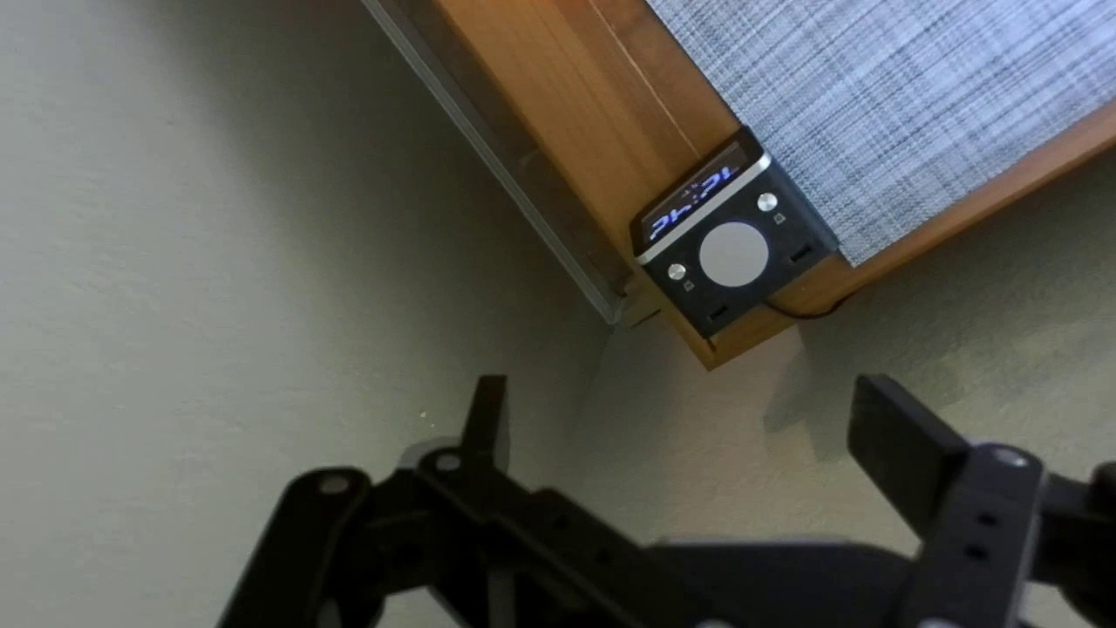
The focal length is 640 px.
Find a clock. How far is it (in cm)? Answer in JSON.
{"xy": [723, 300], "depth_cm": 39.0}
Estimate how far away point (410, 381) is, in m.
0.588
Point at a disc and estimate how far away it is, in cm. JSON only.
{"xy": [732, 255], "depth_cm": 37.6}
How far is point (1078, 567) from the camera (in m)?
0.113
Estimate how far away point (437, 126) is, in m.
0.855
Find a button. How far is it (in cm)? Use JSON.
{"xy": [677, 271], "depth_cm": 38.8}
